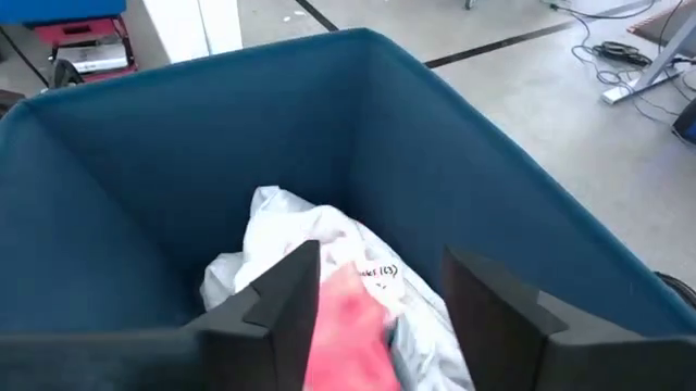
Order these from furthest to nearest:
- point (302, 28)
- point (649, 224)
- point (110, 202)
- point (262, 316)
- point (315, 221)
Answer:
point (302, 28) > point (649, 224) > point (315, 221) > point (110, 202) > point (262, 316)

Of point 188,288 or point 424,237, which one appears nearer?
point 424,237

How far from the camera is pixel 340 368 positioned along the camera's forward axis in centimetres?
21.6

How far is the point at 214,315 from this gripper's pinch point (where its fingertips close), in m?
0.059

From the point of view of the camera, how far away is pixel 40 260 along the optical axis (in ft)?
0.645

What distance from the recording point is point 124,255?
0.278 meters

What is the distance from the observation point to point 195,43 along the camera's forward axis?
5.442 feet

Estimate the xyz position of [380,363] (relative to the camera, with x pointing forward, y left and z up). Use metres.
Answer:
(0.222, -0.019, -0.105)

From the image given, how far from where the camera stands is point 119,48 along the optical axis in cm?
176.2

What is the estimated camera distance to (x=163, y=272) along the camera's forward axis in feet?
1.095

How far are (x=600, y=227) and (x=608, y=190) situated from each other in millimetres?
1659

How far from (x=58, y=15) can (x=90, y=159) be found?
70.32 inches

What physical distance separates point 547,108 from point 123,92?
2.063 meters

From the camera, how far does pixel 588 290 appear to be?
0.639 feet

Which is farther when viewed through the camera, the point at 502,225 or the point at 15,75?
the point at 15,75

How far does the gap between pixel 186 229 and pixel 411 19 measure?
8.120ft

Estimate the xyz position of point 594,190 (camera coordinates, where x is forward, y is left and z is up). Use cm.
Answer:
(151.0, -106.0, 3.0)

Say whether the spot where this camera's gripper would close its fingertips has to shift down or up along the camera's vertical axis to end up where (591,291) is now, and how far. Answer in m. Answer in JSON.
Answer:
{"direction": "down", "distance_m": 0.034}

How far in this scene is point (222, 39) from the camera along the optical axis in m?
1.705

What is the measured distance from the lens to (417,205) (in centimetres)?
30.7

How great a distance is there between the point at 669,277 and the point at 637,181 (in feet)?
1.546

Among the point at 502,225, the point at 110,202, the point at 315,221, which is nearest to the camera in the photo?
the point at 502,225

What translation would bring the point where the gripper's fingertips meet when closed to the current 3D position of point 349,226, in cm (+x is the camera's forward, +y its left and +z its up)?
(23.4, 1.0, -1.0)

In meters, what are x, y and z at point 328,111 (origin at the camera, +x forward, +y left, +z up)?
(0.324, 0.019, 0.079)

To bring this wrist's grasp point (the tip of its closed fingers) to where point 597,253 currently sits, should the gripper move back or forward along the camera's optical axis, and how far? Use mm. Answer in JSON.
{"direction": "forward", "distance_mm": 77}

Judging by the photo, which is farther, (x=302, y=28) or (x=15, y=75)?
(x=302, y=28)

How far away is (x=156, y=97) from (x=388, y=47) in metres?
0.180
